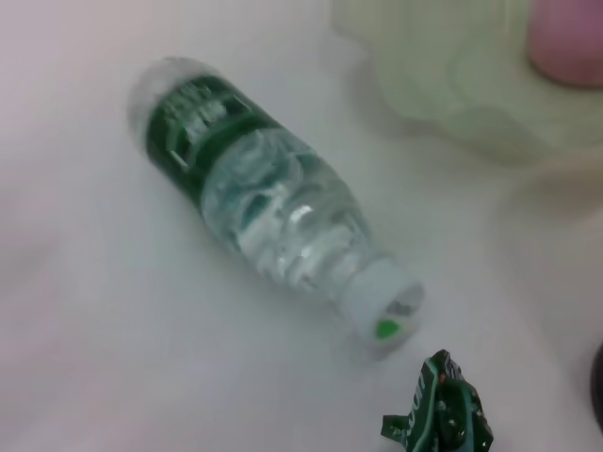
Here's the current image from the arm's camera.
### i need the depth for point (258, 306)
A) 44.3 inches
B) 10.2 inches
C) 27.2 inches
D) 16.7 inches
B)

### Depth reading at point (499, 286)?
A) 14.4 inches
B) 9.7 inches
B)

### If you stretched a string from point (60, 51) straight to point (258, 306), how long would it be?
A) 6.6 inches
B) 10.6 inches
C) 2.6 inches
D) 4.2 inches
B)

